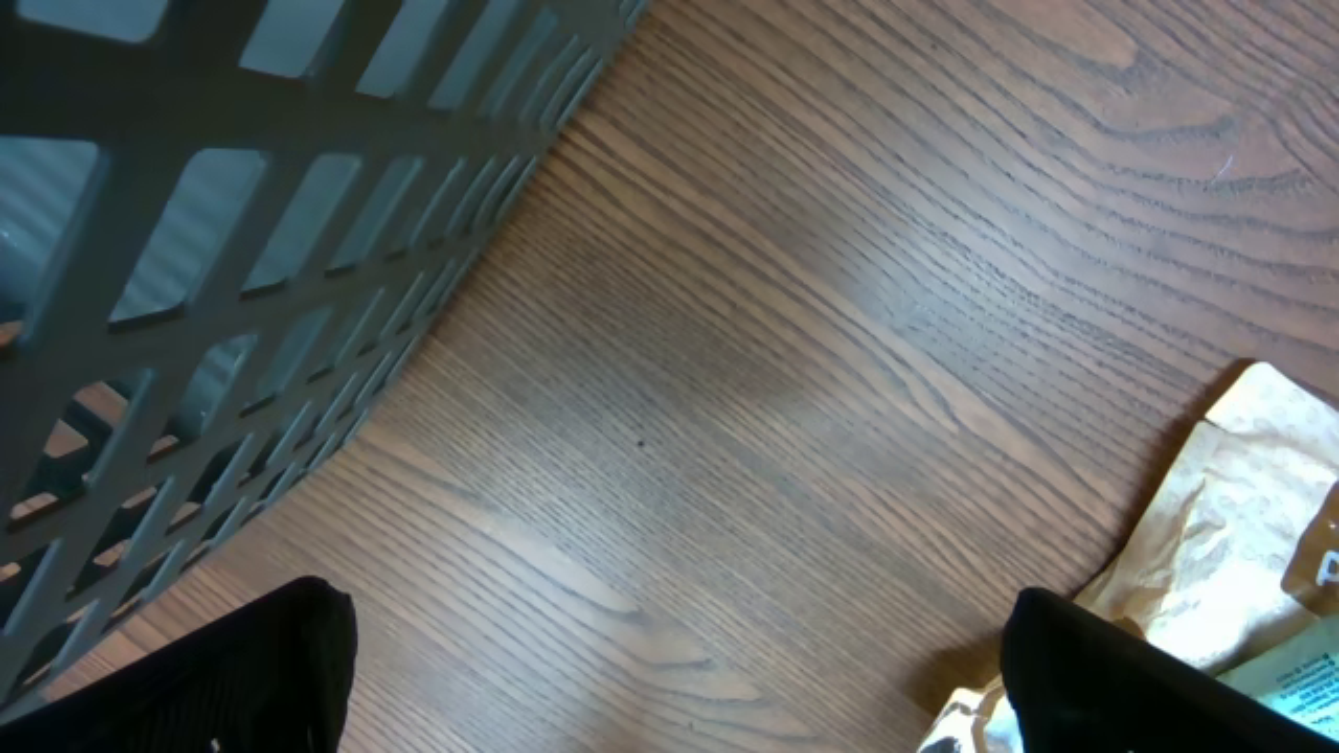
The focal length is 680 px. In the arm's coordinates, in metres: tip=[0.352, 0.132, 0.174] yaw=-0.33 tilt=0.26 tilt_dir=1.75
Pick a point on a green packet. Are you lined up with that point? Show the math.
Green packet: at (1285, 678)
Where the gripper would land: (730, 361)
Gap right in the image ≈ 0.184 m
Gap up in the image ≈ -0.086 m
Image right, in the arm's axes = (cos(yaw), sin(yaw)) = (cos(-0.33), sin(-0.33)) = (0.946, -0.324)
Image up, in the arm's axes = (-sin(yaw), cos(yaw)) = (0.324, 0.946)
Move = gap right × image right + gap up × image up = 0.184 × (0.946, -0.324) + (-0.086) × (0.324, 0.946) = (0.146, -0.141) m
Goal = tip + move = (0.352, 0.132) + (0.146, -0.141) = (0.498, -0.009) m
Distance to move = √(0.146² + (-0.141)²) = 0.203 m
Lined up (within 0.02 m)? 0.203 ≥ 0.02, so no
